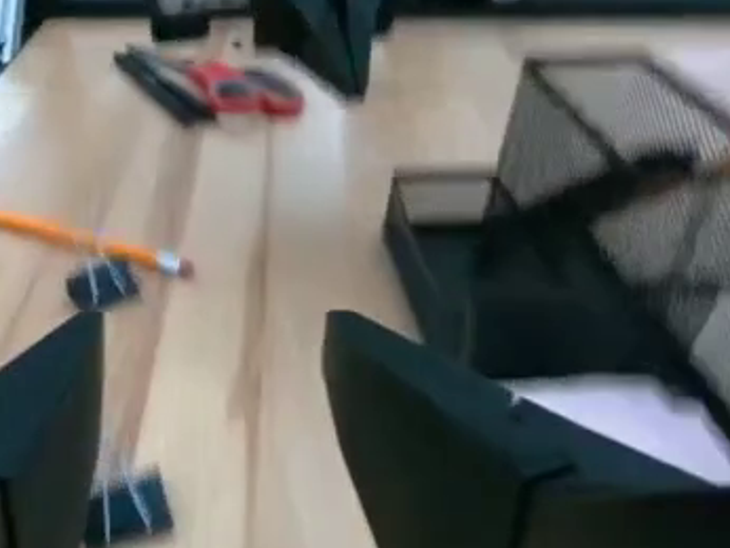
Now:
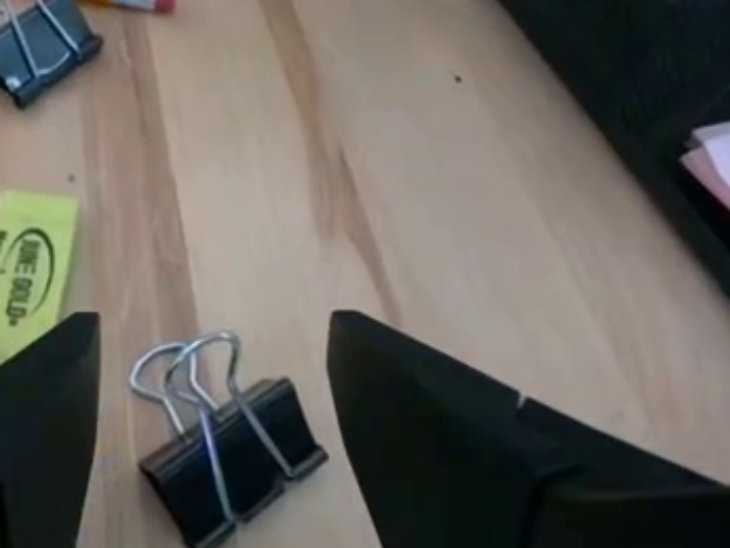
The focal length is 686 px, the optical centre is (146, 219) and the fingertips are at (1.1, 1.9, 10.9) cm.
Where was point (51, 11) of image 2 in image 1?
[113, 266]
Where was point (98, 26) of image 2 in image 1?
[141, 279]
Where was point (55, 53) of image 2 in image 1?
[108, 289]
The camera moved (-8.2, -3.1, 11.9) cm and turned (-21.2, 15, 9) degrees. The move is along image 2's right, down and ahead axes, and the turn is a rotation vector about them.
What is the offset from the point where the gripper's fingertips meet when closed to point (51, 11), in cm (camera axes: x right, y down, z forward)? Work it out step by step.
Match in image 1: (113, 266)
Lens distortion: small
Corrected for the turn = (113, 266) rotated by (21.2, -15, -9) degrees = (-93, 22)
Parallax in x = -93 − 51 = -144 px
Pixels from centre = -93 − 146 = -239 px
Depth = (focal length × move right − pixels from centre × move ahead) ÷ parallax = (686 × (-8.2) − (-239) × 11.9) ÷ (-144) = (-5625.2 − (-2844.1)) ÷ (-144) = -2781.1 ÷ (-144) = 19.3 cm
Right of the camera = (x − centre x) × depth ÷ focal length = (51 − 146) × 19.3 ÷ 686 = -2.7 cm
Down from the camera = (y − centre y) × depth ÷ focal length = (11 − 219) × 19.3 ÷ 686 = -5.9 cm
From the fingertips = (right, down, depth) − fingertips = (-2.7, -5.9, 19.3) − (1.1, 1.9, 10.9) = (-3.8, -7.8, 8.4) cm
Is that point where the fingertips would close? no
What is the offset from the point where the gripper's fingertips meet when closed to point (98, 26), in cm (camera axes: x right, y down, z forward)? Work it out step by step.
Match in image 1: (141, 279)
Lens distortion: small
Corrected for the turn = (141, 279) rotated by (21.2, -15, -9) degrees = (-59, 32)
Parallax in x = -59 − 98 = -157 px
Pixels from centre = -59 − 146 = -205 px
Depth = (focal length × move right − pixels from centre × move ahead) ÷ parallax = (686 × (-8.2) − (-205) × 11.9) ÷ (-157) = (-5625.2 − (-2439.5)) ÷ (-157) = -3185.7 ÷ (-157) = 20.3 cm
Right of the camera = (x − centre x) × depth ÷ focal length = (98 − 146) × 20.3 ÷ 686 = -1.4 cm
Down from the camera = (y − centre y) × depth ÷ focal length = (26 − 219) × 20.3 ÷ 686 = -5.7 cm
From the fingertips = (right, down, depth) − fingertips = (-1.4, -5.7, 20.3) − (1.1, 1.9, 10.9) = (-2.5, -7.6, 9.4) cm
Is that point where the fingertips would close? no
